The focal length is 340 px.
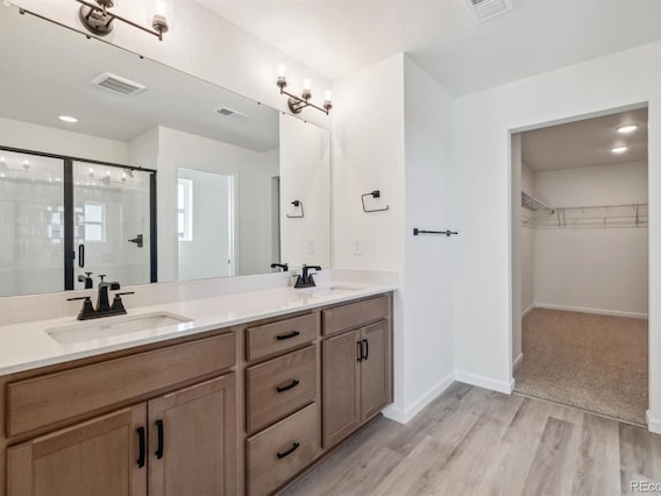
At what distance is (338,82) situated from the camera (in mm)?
2695

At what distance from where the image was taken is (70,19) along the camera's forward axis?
1464 millimetres

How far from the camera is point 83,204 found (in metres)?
1.49

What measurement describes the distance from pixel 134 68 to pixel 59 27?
29 centimetres

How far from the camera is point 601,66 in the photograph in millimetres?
2358

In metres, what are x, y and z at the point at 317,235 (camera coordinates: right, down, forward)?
(-0.10, -0.09, 2.61)

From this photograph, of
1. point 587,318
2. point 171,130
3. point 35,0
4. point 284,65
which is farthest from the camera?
point 587,318

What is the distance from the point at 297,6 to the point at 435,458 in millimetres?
2629

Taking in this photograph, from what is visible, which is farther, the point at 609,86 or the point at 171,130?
the point at 609,86

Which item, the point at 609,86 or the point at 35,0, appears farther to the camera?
the point at 609,86

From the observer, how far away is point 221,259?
2038mm

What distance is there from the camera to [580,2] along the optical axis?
182 centimetres

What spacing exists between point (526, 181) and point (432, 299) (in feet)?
13.1

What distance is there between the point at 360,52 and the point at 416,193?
1036mm

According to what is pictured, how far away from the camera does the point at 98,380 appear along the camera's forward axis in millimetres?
1035

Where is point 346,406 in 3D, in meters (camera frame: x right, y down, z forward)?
(0.09, 0.90, 1.94)

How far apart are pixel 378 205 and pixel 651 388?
6.90ft

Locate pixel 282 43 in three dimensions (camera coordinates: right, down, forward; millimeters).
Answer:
(-315, -1332, 2222)

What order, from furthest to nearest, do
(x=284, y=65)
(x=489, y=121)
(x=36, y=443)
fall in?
(x=489, y=121) → (x=284, y=65) → (x=36, y=443)

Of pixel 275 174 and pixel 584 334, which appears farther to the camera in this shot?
pixel 584 334

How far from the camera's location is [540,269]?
6.12 metres

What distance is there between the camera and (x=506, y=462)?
1868 millimetres

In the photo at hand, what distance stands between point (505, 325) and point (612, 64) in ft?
6.55
